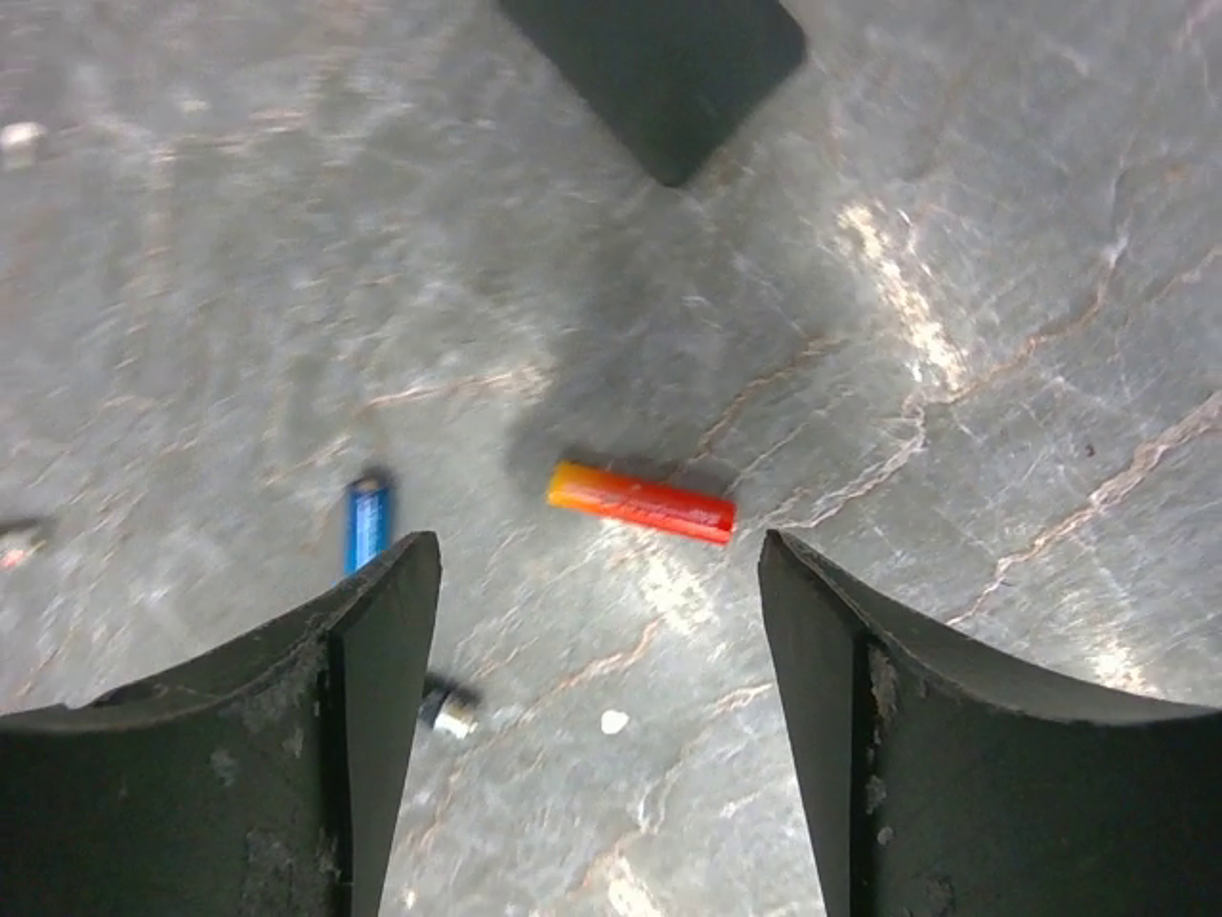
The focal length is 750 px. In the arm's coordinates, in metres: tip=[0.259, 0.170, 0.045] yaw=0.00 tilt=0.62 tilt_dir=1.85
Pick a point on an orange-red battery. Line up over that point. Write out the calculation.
Orange-red battery: at (583, 488)
Where the gripper would land: (614, 514)
Error right in the image ≈ -0.007 m
Error up in the image ≈ 0.006 m
Image right, in the arm's axes = (cos(yaw), sin(yaw)) = (cos(0.00), sin(0.00)) = (1.000, 0.000)
Image up, in the arm's axes = (-sin(yaw), cos(yaw)) = (0.000, 1.000)
Move = error right × image right + error up × image up = -0.007 × (1.000, 0.000) + 0.006 × (0.000, 1.000) = (-0.007, 0.006) m
New position = tip + move = (0.259, 0.170) + (-0.007, 0.006) = (0.252, 0.176) m
Distance to move = √((-0.007)² + 0.006²) = 0.009 m
Lined up already (within 0.02 m)? 0.009 < 0.02, so yes
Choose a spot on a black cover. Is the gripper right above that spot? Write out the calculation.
Black cover: at (673, 71)
Where the gripper would land: (614, 514)
Error right in the image ≈ 0.012 m
Error up in the image ≈ 0.091 m
Image right, in the arm's axes = (cos(yaw), sin(yaw)) = (cos(0.00), sin(0.00)) = (1.000, 0.000)
Image up, in the arm's axes = (-sin(yaw), cos(yaw)) = (0.000, 1.000)
Move = error right × image right + error up × image up = 0.012 × (1.000, 0.000) + 0.091 × (0.000, 1.000) = (0.012, 0.091) m
New position = tip + move = (0.259, 0.170) + (0.012, 0.091) = (0.271, 0.261) m
Distance to move = √(0.012² + 0.091²) = 0.092 m
Lined up (within 0.02 m)? 0.092 ≥ 0.02, so no
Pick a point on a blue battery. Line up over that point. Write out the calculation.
Blue battery: at (371, 507)
Where the gripper would land: (614, 514)
Error right in the image ≈ -0.059 m
Error up in the image ≈ -0.002 m
Image right, in the arm's axes = (cos(yaw), sin(yaw)) = (cos(0.00), sin(0.00)) = (1.000, 0.000)
Image up, in the arm's axes = (-sin(yaw), cos(yaw)) = (0.000, 1.000)
Move = error right × image right + error up × image up = -0.059 × (1.000, 0.000) + (-0.002) × (0.000, 1.000) = (-0.059, -0.002) m
New position = tip + move = (0.259, 0.170) + (-0.059, -0.002) = (0.200, 0.168) m
Distance to move = √((-0.059)² + (-0.002)²) = 0.059 m
Lined up already (within 0.02 m)? 0.059 ≥ 0.02, so no
